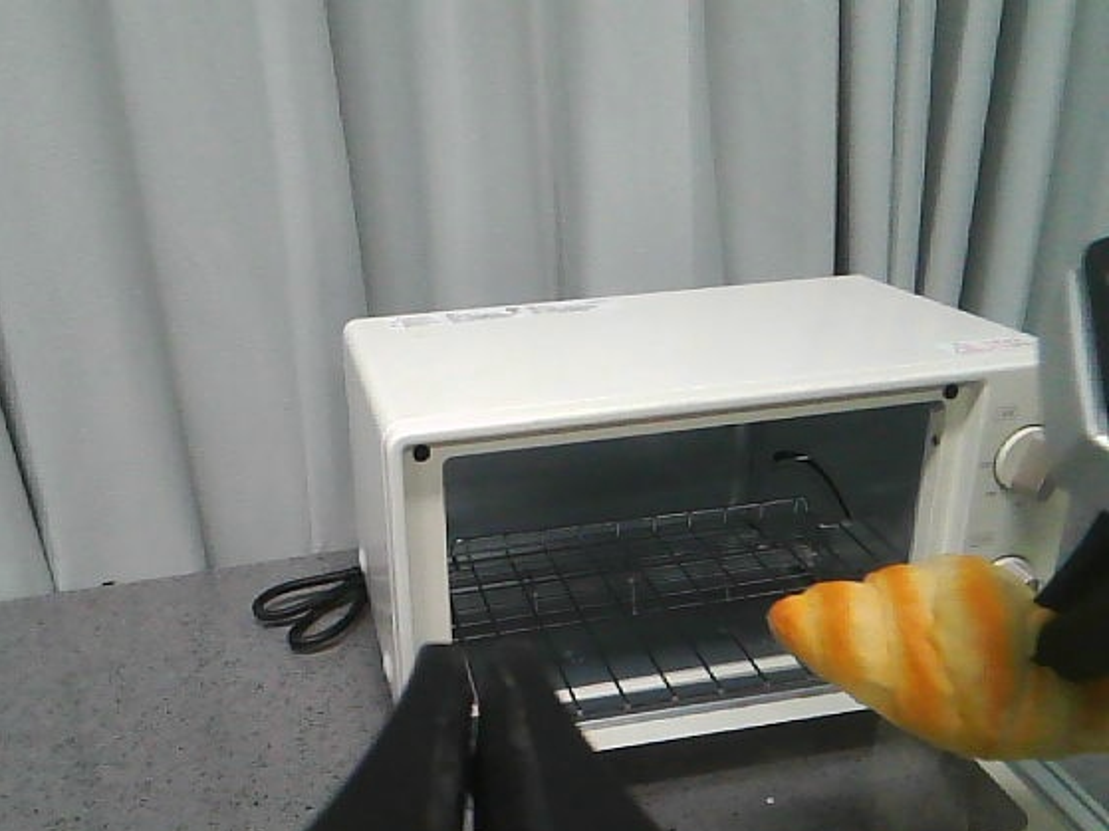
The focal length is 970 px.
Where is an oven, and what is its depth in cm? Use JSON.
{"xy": [600, 480], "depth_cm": 65.9}
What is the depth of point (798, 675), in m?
0.514
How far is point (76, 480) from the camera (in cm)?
67.8
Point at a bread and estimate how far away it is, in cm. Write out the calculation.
Location: (931, 639)
Opposite edges: (907, 729), (1006, 574)
Size in pixels = √((1006 - 907)² + (729 - 574)²) = 184 px
Physical size ≈ 6.3 cm
Depth = focal length × physical size / size in pixels = 970 × 6.3 / 184 = 33.2 cm
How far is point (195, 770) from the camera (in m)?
0.526
